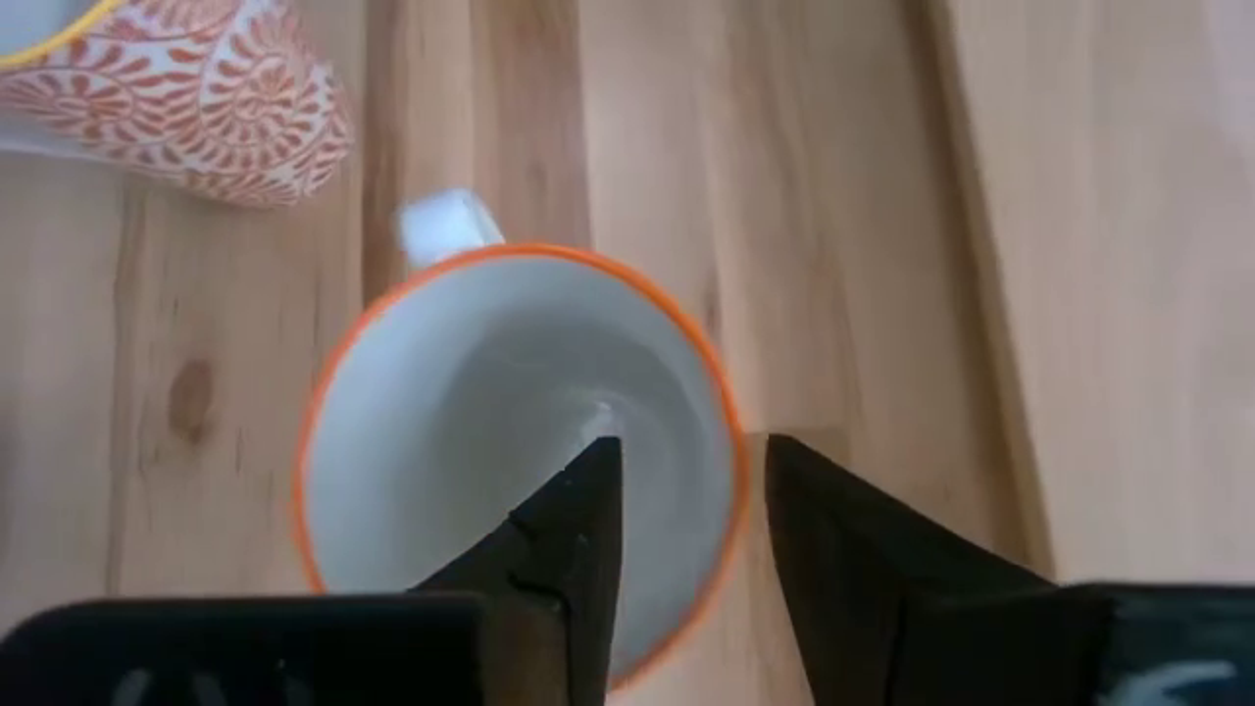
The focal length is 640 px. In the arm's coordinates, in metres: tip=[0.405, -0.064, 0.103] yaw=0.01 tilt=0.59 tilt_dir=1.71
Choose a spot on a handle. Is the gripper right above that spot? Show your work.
Handle: at (446, 222)
Spot straight below the gripper: (694, 482)
Gap right in the image: about -0.090 m
Gap up in the image: about 0.093 m
Image right, in the arm's axes = (cos(yaw), sin(yaw)) = (cos(0.01), sin(0.01)) = (1.000, 0.010)
Image up, in the arm's axes = (-sin(yaw), cos(yaw)) = (-0.010, 1.000)
Move = gap right * image right + gap up * image up = -0.090 * (1.000, 0.010) + 0.093 * (-0.010, 1.000) = (-0.091, 0.092) m
Target = tip + move = (0.405, -0.064) + (-0.091, 0.092) = (0.314, 0.028) m
Length of the move = sqrt((-0.091)^2 + 0.092^2) = 0.129 m
Lined up (within 0.02 m)? 0.129 >= 0.02, so no
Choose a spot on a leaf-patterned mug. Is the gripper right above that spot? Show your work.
Leaf-patterned mug: at (181, 89)
Spot straight below the gripper: (694, 482)
Gap right in the image: about -0.134 m
Gap up in the image: about 0.098 m
Image right, in the arm's axes = (cos(yaw), sin(yaw)) = (cos(0.01), sin(0.01)) = (1.000, 0.010)
Image up, in the arm's axes = (-sin(yaw), cos(yaw)) = (-0.010, 1.000)
Move = gap right * image right + gap up * image up = -0.134 * (1.000, 0.010) + 0.098 * (-0.010, 1.000) = (-0.135, 0.097) m
Target = tip + move = (0.405, -0.064) + (-0.135, 0.097) = (0.270, 0.033) m
Length of the move = sqrt((-0.135)^2 + 0.097^2) = 0.166 m
Lined up (within 0.02 m)? 0.166 >= 0.02, so no
